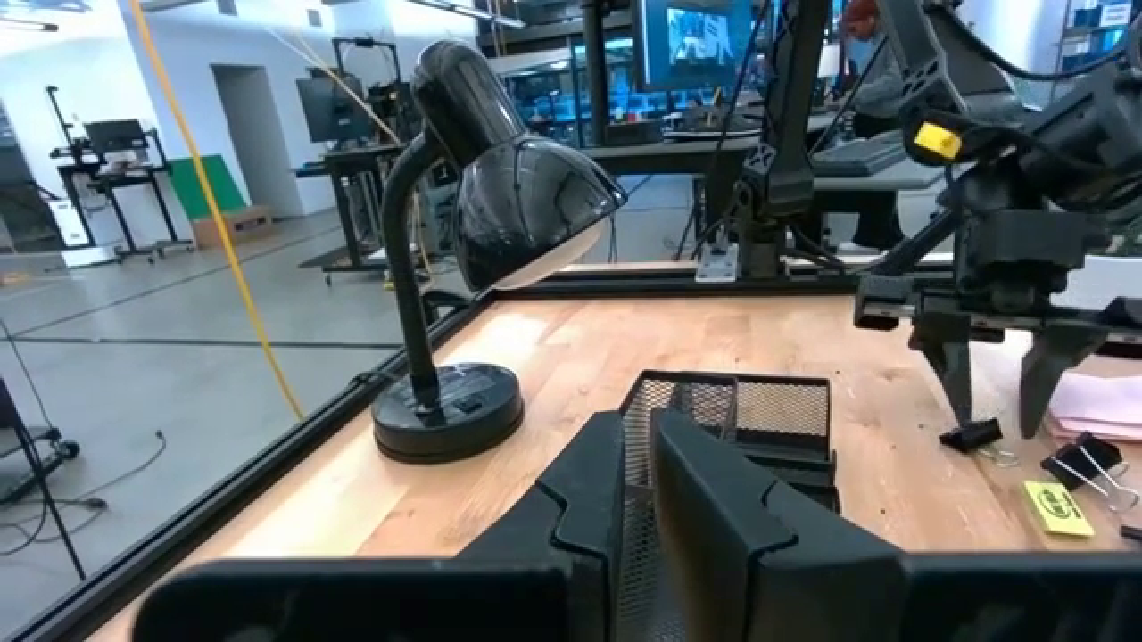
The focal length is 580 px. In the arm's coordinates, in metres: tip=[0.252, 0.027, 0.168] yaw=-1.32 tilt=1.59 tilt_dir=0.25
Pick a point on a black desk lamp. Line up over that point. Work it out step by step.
Black desk lamp: at (541, 197)
Spot straight below the gripper: below the picture
Offset right in the picture ≈ -0.029 m
Offset up in the picture ≈ 0.260 m
Picture right, in the arm's axes = (cos(yaw), sin(yaw)) = (cos(-1.32), sin(-1.32)) = (0.248, -0.969)
Picture up, in the arm's axes = (-sin(yaw), cos(yaw)) = (0.969, 0.248)
Move = offset right × picture right + offset up × picture up = -0.029 × (0.248, -0.969) + 0.260 × (0.969, 0.248) = (0.245, 0.093) m
Target = tip + move = (0.252, 0.027) + (0.245, 0.093) = (0.497, 0.120) m
Distance to move = √(0.245² + 0.093²) = 0.262 m
Lined up before the move (within 0.02 m)? 0.262 ≥ 0.02, so no
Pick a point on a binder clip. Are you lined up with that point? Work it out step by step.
Binder clip: at (1084, 462)
Spot straight below the gripper: below the picture
Offset right in the picture ≈ 0.279 m
Offset up in the picture ≈ 0.199 m
Picture right, in the arm's axes = (cos(yaw), sin(yaw)) = (cos(-1.32), sin(-1.32)) = (0.248, -0.969)
Picture up, in the arm's axes = (-sin(yaw), cos(yaw)) = (0.969, 0.248)
Move = offset right × picture right + offset up × picture up = 0.279 × (0.248, -0.969) + 0.199 × (0.969, 0.248) = (0.262, -0.221) m
Target = tip + move = (0.252, 0.027) + (0.262, -0.221) = (0.514, -0.194) m
Distance to move = √(0.262² + (-0.221)²) = 0.343 m
Lined up (within 0.02 m)? 0.343 ≥ 0.02, so no
